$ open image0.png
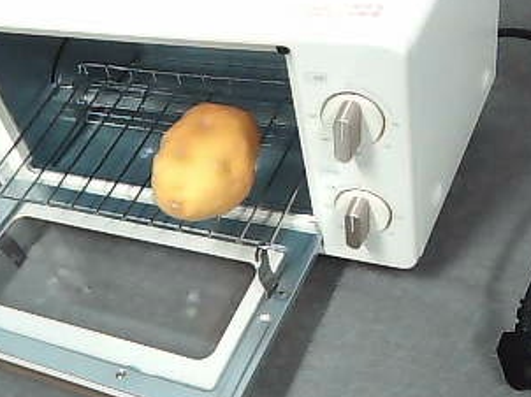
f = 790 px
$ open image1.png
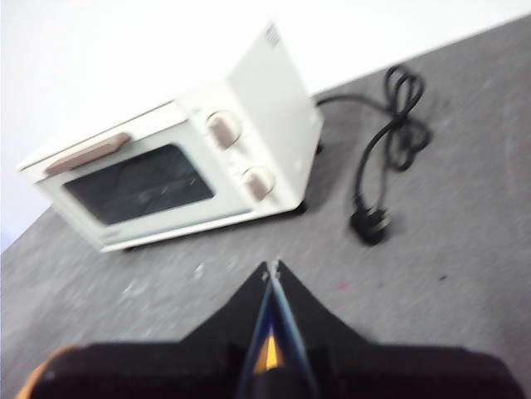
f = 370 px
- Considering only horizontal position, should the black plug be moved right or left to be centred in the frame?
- left
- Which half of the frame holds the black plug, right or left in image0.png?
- right
